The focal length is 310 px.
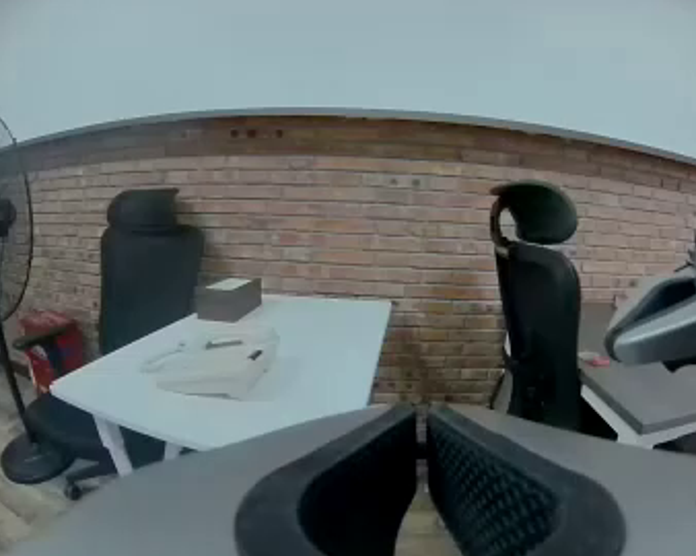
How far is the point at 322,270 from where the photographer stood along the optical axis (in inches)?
49.15

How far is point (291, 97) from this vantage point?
3.333 ft

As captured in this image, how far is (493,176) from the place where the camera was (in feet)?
3.51

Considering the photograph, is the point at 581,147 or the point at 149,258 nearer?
the point at 581,147

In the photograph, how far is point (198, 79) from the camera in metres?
1.06

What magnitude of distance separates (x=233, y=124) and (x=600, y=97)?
4.843ft

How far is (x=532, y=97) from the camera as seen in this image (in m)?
0.87

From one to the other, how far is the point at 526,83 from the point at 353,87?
627 millimetres

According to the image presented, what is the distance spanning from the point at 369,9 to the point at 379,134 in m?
0.48

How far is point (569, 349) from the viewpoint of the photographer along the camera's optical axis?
0.56m

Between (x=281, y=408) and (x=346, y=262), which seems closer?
(x=281, y=408)

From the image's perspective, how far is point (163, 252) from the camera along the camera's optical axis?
1.22 metres

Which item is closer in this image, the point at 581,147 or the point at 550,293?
the point at 550,293

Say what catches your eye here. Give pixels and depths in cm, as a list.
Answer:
- telephone [215, 363]: 55.9 cm

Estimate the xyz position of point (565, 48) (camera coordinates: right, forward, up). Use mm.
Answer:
(779, 798, 870)

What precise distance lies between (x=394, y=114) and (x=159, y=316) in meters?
1.19

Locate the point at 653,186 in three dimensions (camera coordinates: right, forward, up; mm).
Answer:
(1356, 941, 398)

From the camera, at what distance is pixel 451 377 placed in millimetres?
1255
